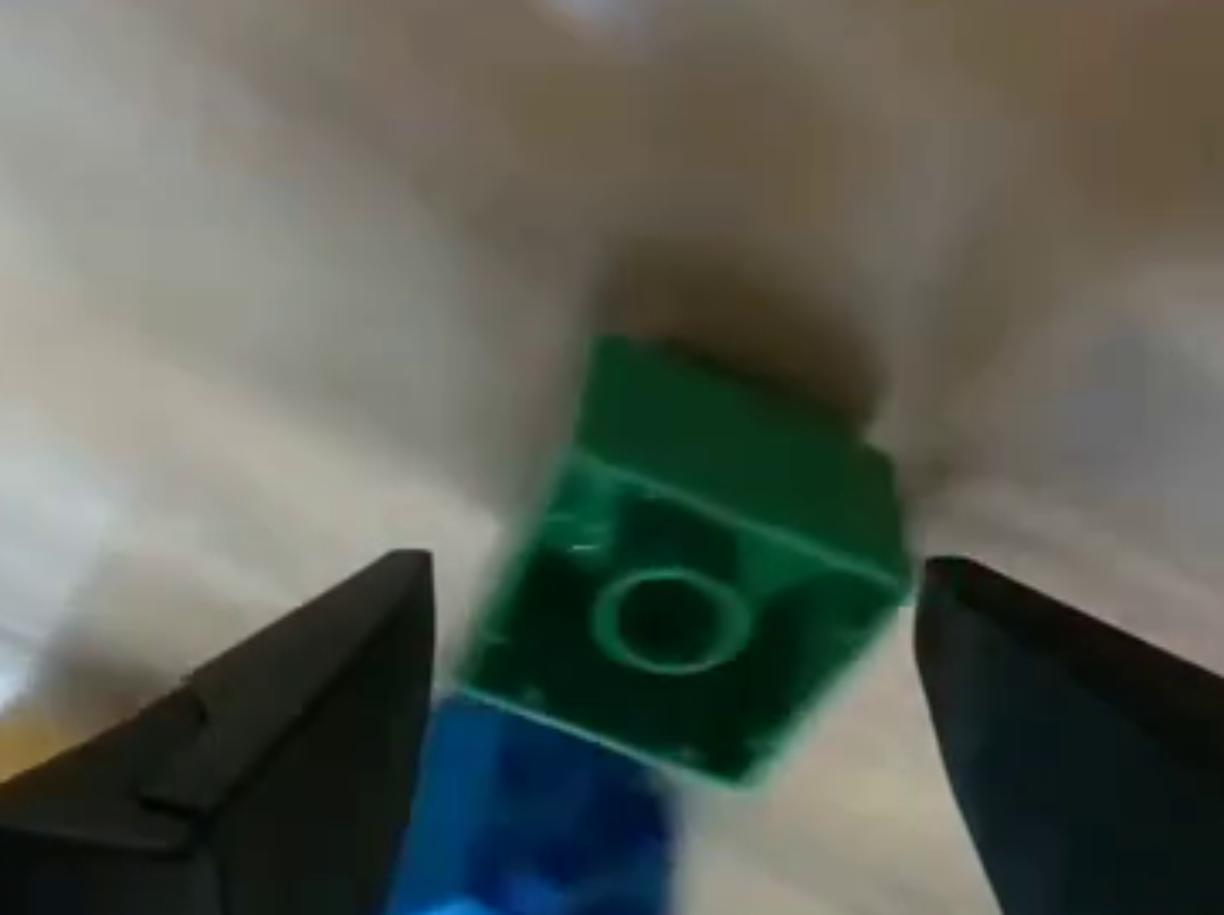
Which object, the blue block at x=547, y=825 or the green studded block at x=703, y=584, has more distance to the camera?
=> blue block
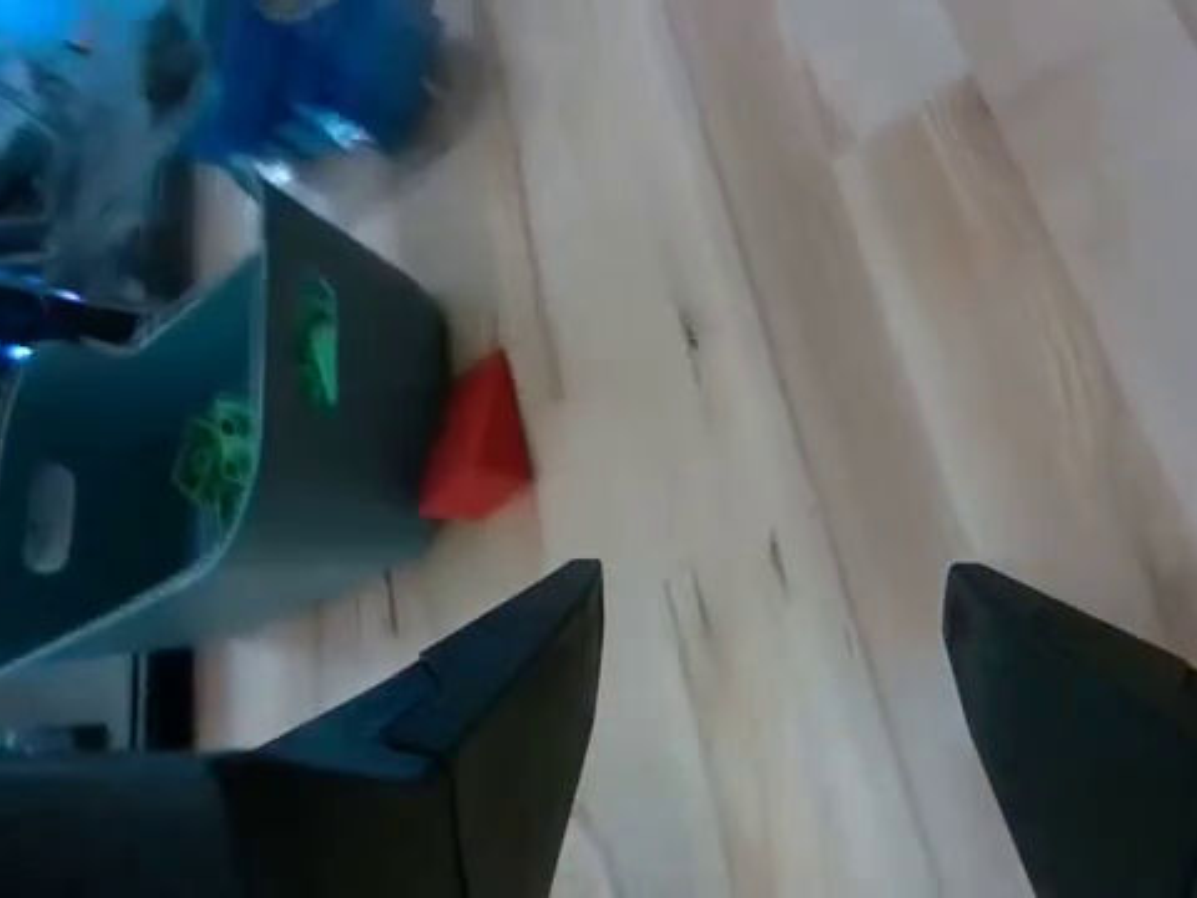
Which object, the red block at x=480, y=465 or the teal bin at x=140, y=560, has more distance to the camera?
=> teal bin
